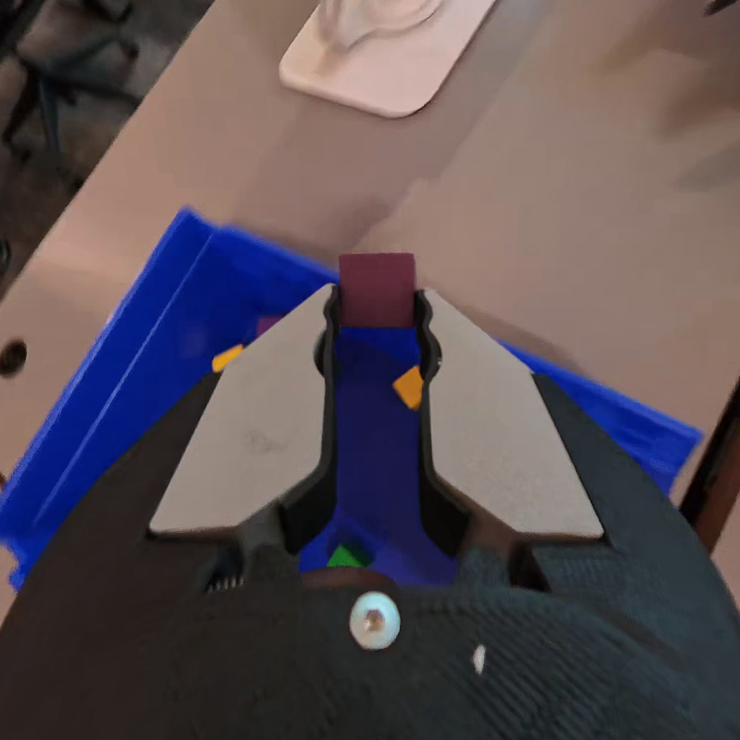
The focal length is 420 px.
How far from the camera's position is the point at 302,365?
0.317 feet

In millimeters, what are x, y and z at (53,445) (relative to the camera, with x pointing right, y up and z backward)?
(-180, -40, -249)

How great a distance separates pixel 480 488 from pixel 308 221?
0.312 meters

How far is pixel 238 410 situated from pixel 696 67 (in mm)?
385

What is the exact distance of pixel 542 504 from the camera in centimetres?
6.9

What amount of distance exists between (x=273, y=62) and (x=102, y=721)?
0.486 meters

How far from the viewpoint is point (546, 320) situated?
0.270 metres

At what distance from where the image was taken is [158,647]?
5.1cm

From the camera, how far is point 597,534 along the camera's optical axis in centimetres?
6.5

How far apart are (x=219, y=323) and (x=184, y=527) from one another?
0.851ft

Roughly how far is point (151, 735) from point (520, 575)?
0.049m

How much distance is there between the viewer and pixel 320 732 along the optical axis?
0.045m

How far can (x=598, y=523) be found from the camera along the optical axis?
0.066 meters

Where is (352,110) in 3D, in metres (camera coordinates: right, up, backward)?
(-0.015, 0.231, -0.348)

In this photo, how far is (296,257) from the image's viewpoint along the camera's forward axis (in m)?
0.215

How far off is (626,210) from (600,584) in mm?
285

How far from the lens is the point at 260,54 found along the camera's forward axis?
1.292ft

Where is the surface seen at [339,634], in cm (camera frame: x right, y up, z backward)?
(-0.3, -3.0, -5.2)
